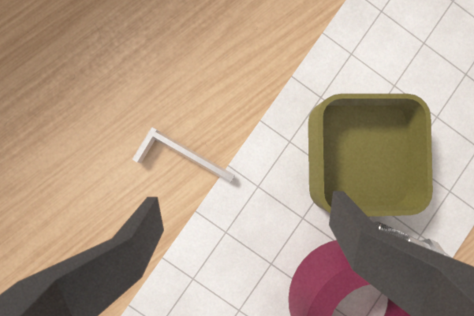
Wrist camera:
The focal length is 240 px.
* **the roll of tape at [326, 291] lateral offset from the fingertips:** 5.7 centimetres right.
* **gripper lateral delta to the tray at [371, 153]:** 11.7 centimetres right.
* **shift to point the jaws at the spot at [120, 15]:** 11.0 centimetres left, 9.7 centimetres up.
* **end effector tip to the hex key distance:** 12.2 centimetres.
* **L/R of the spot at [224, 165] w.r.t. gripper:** Left.
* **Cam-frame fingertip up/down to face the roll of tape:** Down.
